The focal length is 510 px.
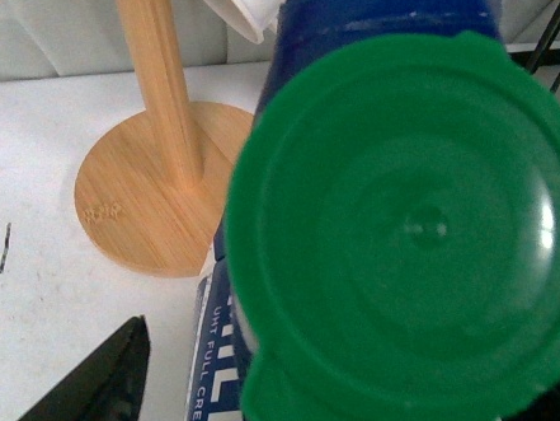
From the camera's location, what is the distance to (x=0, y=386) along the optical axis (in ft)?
0.761

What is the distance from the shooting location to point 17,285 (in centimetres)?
26.4

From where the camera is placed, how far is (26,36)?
1.040ft

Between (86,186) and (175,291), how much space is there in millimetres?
83

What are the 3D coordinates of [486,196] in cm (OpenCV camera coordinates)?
(2.2, -0.1, 5.5)

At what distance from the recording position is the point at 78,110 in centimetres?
34.4

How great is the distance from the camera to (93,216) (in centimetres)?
27.5

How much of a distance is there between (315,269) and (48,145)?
0.315m

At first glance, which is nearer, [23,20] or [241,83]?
[23,20]

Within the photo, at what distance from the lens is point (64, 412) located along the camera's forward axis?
0.070 metres

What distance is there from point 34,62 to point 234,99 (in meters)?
0.139

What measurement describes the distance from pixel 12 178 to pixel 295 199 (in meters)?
0.306

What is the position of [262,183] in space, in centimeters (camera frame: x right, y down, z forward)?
(-0.2, -0.3, 5.3)

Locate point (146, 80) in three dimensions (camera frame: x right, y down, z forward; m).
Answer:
(-0.059, -0.058, 0.225)

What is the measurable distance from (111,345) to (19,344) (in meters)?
0.191

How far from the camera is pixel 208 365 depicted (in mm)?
120

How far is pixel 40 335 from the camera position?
0.248m

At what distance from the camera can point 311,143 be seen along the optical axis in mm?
54

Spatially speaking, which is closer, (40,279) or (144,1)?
(144,1)

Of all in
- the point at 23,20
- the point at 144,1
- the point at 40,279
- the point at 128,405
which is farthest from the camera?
the point at 23,20

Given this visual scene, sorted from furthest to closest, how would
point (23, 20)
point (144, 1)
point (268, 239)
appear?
point (23, 20)
point (144, 1)
point (268, 239)

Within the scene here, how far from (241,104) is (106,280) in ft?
0.496

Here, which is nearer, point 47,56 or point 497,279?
point 497,279
